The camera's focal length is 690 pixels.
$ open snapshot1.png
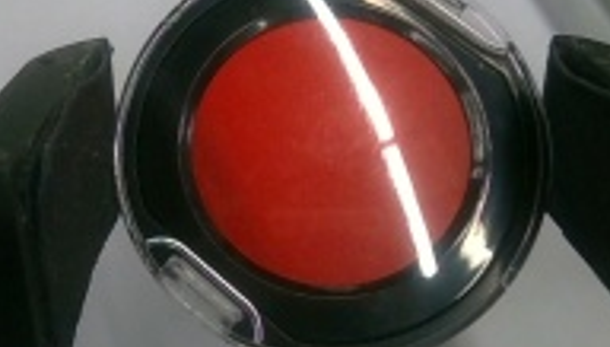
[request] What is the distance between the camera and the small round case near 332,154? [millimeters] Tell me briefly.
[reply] Close to 88 mm.
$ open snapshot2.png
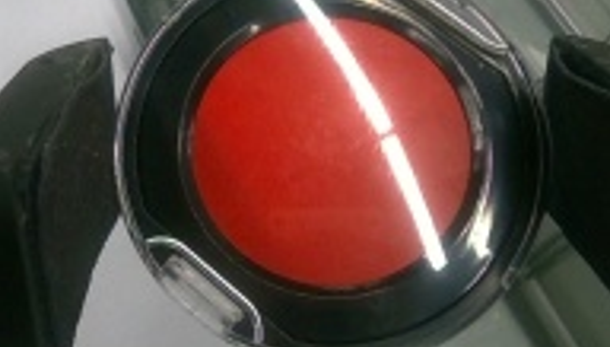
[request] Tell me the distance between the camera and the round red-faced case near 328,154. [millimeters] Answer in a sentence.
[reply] I'd estimate 86 mm.
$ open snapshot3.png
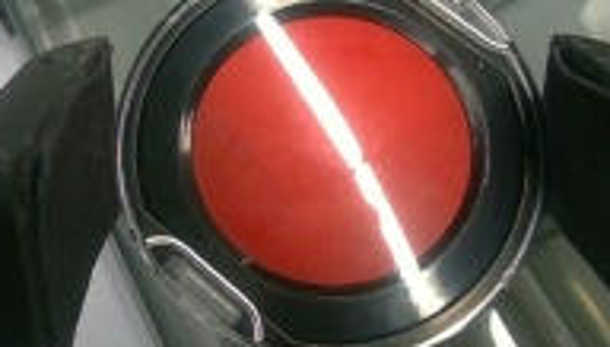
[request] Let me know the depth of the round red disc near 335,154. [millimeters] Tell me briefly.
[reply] 88 mm.
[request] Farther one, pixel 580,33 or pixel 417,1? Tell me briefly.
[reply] Probably pixel 580,33.
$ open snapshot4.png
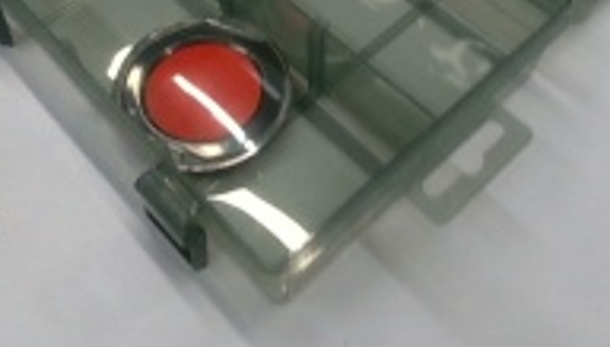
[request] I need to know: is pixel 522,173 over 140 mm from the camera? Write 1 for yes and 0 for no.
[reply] 1
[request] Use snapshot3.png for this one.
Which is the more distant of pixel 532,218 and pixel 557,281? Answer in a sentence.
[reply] Pixel 557,281 is the farther one.
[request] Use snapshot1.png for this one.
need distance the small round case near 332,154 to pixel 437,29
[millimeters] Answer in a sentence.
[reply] The distance is about 22 mm.
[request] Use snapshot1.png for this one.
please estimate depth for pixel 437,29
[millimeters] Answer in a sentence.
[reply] It's roughly 91 mm from the lens.
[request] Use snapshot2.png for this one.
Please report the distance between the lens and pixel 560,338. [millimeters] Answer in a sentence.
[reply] Pixel 560,338 sits about 193 mm away.
